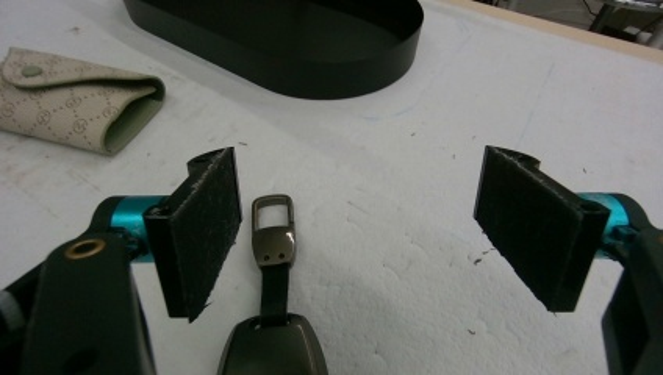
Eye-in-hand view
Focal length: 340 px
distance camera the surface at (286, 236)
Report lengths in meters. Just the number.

0.156

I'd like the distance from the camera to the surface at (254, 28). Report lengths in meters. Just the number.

0.299

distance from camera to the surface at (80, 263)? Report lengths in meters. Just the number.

0.062

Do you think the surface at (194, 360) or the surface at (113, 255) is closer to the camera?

surface at (113, 255)

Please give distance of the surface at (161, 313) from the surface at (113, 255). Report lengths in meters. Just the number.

0.093

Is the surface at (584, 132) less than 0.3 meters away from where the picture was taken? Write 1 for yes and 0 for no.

1

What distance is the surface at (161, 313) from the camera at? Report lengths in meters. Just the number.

0.143

